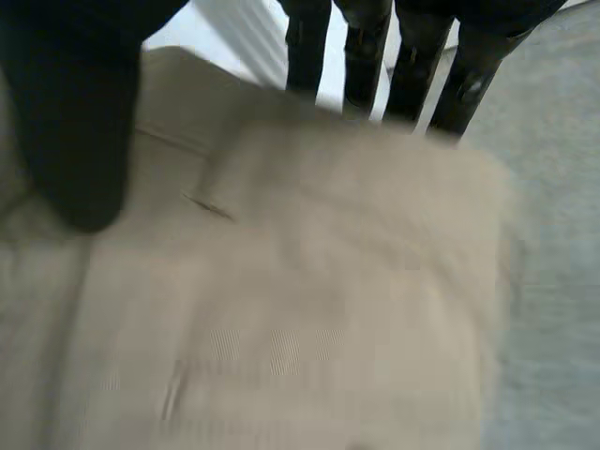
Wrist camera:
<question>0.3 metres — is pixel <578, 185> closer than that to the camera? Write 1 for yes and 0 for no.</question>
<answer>0</answer>
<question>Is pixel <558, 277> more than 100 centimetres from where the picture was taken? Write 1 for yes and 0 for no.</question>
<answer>0</answer>
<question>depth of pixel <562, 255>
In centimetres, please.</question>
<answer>about 58.6 centimetres</answer>
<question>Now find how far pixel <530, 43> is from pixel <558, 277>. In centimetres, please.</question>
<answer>about 49.6 centimetres</answer>
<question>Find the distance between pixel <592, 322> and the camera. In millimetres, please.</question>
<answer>about 536 millimetres</answer>
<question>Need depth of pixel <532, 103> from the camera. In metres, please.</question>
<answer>about 0.706 metres</answer>
